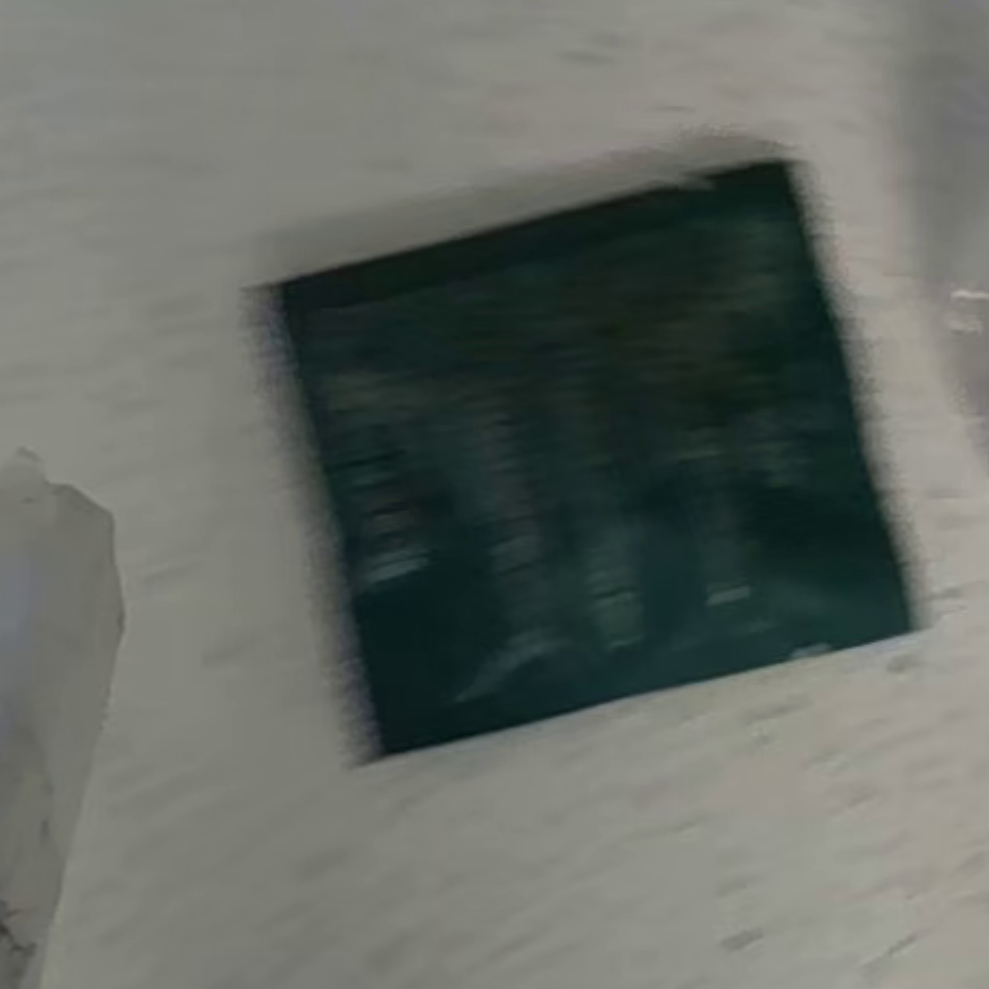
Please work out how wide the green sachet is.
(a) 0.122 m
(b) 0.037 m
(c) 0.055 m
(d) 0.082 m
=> d
